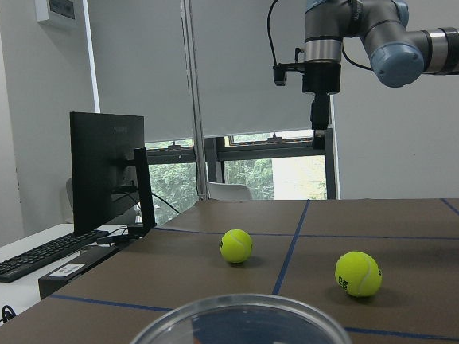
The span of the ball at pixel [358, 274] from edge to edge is 6.8 centimetres.
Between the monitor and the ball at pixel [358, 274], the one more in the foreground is the ball.
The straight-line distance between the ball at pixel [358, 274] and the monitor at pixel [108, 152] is 76.7 centimetres.
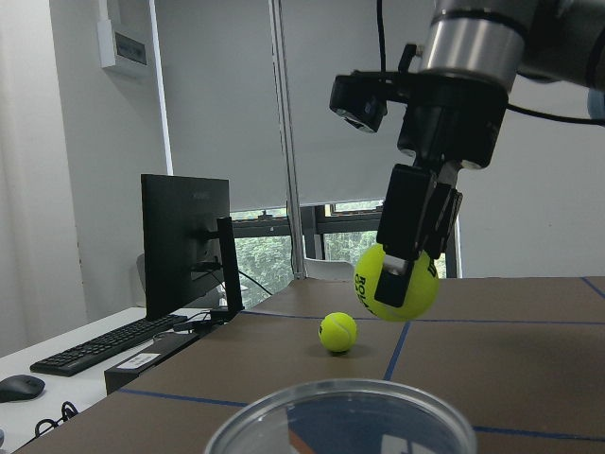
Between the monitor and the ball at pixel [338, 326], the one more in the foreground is the ball.
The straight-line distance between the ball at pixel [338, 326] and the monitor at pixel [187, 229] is 51.9 centimetres.
